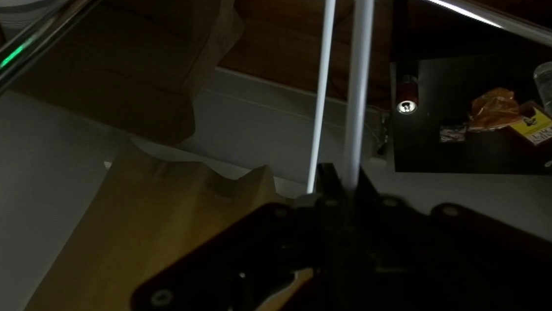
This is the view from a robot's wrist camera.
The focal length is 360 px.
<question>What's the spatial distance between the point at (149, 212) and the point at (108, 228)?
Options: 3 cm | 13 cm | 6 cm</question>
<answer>13 cm</answer>
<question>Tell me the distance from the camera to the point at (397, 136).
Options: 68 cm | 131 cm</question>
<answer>131 cm</answer>
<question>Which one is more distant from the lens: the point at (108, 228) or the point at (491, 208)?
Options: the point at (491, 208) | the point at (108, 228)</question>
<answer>the point at (491, 208)</answer>
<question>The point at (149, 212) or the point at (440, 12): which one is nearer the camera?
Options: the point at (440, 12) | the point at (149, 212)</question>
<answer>the point at (149, 212)</answer>
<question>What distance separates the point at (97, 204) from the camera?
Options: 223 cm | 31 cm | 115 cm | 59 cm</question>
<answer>115 cm</answer>
